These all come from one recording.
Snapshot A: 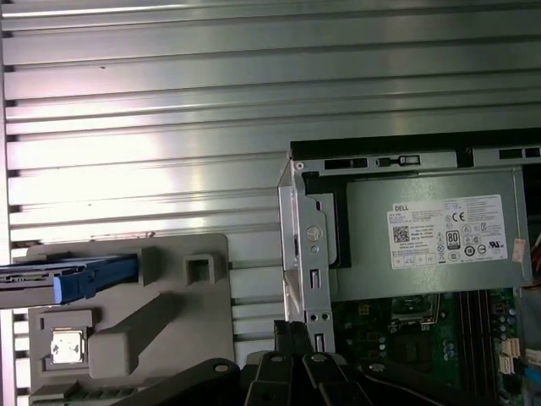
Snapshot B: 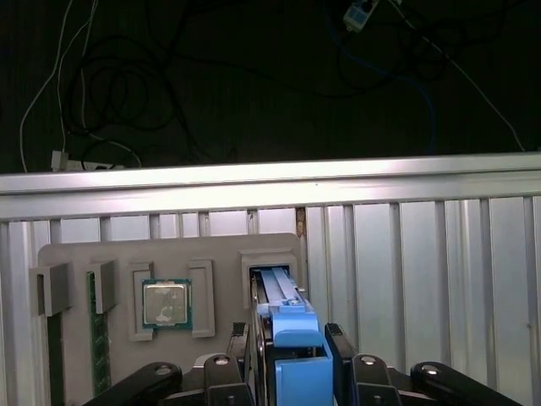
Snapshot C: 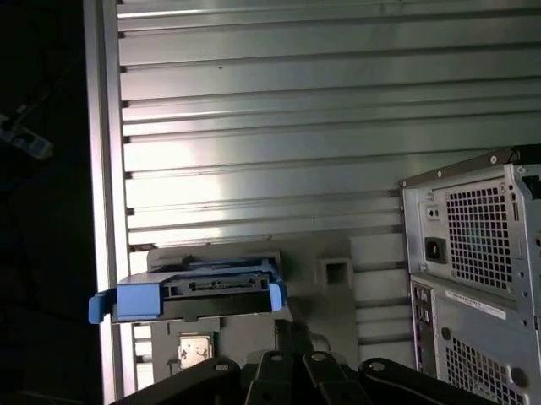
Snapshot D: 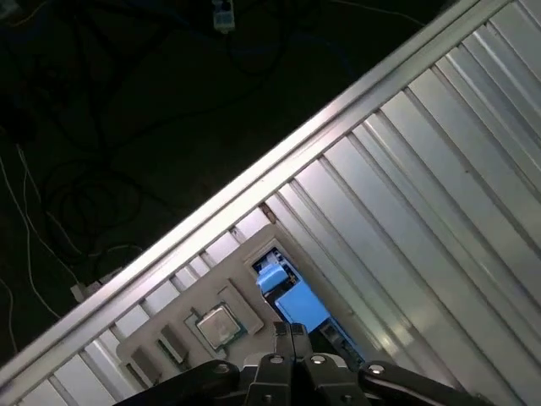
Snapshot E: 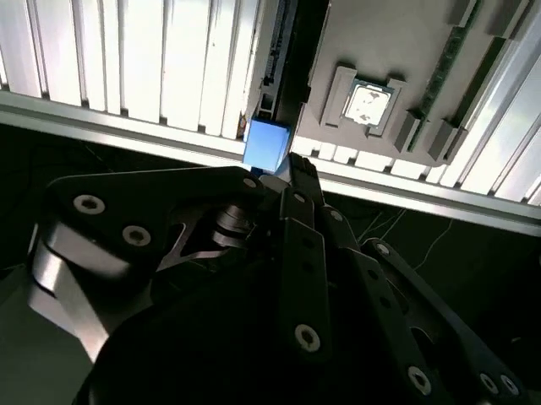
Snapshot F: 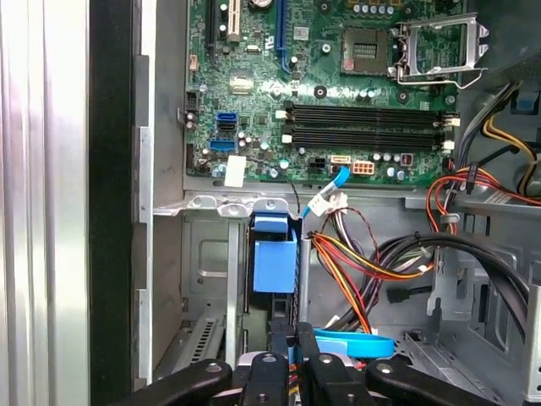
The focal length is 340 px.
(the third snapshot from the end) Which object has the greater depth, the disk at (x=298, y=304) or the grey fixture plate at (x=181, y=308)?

the grey fixture plate

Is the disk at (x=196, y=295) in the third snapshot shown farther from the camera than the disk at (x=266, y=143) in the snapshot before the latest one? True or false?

true

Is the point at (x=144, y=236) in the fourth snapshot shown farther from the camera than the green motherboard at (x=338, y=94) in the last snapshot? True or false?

true

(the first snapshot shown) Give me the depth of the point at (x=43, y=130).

0.372 metres

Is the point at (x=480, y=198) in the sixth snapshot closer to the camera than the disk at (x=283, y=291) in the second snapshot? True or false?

false

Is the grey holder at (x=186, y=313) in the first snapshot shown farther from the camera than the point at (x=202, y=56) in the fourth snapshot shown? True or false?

false

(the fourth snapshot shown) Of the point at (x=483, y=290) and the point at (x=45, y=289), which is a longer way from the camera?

the point at (x=45, y=289)

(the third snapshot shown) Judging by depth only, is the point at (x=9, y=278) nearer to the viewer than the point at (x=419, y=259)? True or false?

false

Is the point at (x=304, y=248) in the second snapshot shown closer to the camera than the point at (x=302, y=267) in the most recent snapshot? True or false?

false

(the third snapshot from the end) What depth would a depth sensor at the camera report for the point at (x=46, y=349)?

0.339 metres

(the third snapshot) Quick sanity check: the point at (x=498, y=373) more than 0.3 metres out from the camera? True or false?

false

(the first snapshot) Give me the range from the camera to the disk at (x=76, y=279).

0.215 metres

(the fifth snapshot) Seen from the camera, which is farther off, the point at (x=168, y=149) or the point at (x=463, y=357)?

the point at (x=168, y=149)

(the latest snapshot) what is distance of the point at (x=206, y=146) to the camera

0.300 metres

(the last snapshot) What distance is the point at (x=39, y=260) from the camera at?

0.327 metres

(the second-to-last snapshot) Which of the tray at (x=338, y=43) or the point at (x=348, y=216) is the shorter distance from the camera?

the tray at (x=338, y=43)

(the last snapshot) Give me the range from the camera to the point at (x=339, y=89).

0.300 metres

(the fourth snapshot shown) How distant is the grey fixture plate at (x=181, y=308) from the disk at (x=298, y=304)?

0.185 metres

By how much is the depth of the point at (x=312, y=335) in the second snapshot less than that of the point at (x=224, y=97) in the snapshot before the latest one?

0.196 metres

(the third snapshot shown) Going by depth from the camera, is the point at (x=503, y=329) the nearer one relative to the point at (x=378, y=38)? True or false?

true

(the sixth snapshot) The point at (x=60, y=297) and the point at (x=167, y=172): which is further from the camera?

the point at (x=60, y=297)

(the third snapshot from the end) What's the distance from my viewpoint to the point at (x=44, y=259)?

1.170 metres

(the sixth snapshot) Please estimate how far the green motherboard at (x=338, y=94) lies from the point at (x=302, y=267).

0.186 metres

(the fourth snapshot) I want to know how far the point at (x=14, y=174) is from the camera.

1.174 metres

